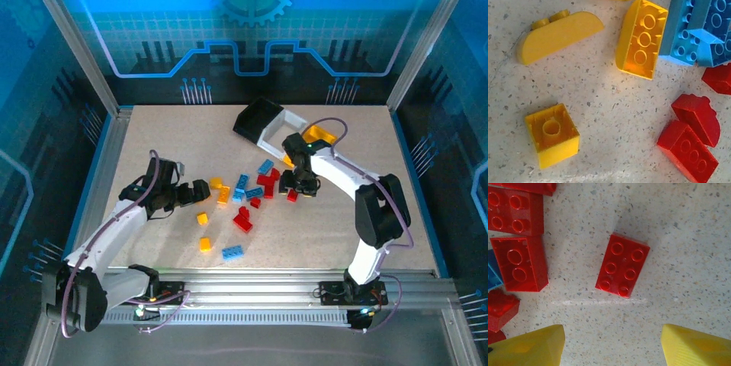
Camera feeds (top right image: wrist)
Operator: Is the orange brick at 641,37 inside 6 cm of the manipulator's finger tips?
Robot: no
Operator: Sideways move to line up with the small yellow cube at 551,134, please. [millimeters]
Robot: 41 mm left
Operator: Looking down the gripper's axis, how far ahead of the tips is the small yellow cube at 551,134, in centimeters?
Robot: 7.6 cm
